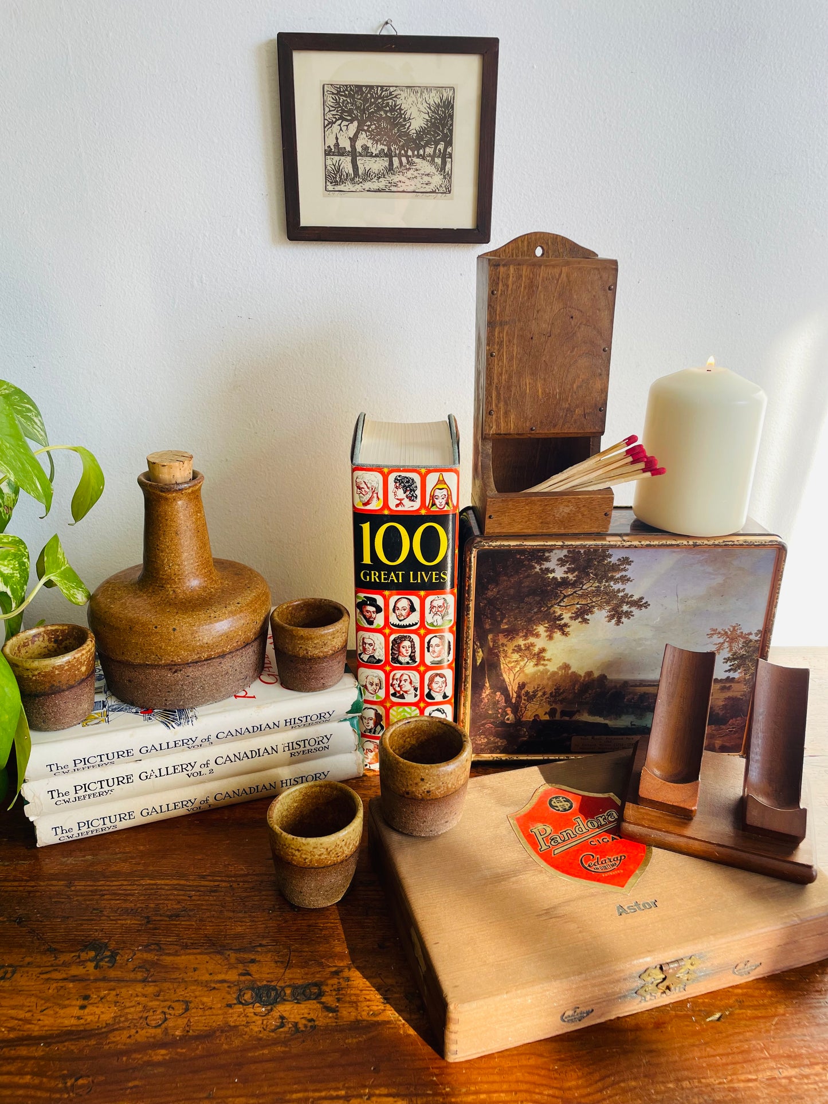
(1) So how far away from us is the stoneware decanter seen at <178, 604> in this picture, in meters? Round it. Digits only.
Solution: 0.69
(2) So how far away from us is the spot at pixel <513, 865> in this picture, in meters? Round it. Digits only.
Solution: 0.63
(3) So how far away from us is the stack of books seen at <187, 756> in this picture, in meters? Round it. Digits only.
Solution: 0.69
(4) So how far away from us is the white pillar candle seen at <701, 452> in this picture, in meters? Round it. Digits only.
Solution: 0.72
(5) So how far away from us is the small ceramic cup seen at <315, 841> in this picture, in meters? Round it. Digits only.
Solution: 0.60
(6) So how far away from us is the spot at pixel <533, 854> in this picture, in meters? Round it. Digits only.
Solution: 0.64
